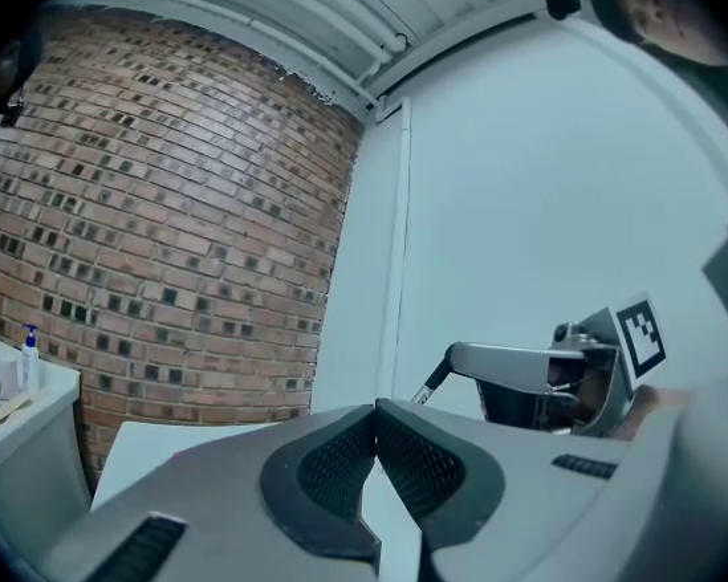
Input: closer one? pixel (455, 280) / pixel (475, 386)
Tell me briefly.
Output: Of pixel (455, 280) and pixel (475, 386), the camera is closer to pixel (475, 386).
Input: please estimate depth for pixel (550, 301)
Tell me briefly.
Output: Measured from the camera, pixel (550, 301) is 30.4 centimetres away.
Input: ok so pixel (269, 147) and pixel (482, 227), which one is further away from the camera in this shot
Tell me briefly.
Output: Measured from the camera, the farther of pixel (269, 147) and pixel (482, 227) is pixel (269, 147).
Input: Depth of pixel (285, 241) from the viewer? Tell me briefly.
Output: The depth of pixel (285, 241) is 77.9 centimetres.
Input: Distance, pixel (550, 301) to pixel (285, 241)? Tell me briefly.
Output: The real-world distance between pixel (550, 301) and pixel (285, 241) is approximately 85.8 centimetres.
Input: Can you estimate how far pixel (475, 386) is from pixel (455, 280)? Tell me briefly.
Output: Between pixel (455, 280) and pixel (475, 386), the distance is 25.4 centimetres.
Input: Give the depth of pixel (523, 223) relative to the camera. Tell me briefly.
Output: Measured from the camera, pixel (523, 223) is 38.4 centimetres away.
